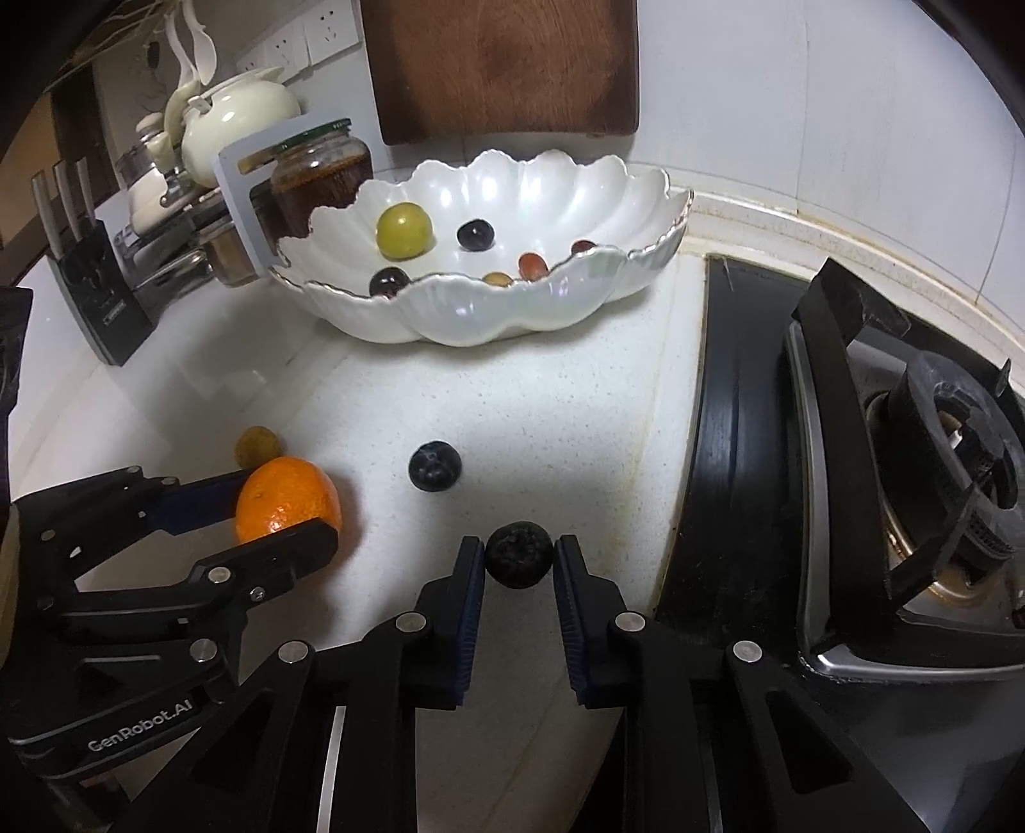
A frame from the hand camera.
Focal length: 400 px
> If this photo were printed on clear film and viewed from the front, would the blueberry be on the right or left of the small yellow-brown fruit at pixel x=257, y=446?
Right.
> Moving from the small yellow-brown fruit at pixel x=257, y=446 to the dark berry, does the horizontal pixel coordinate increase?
Yes.
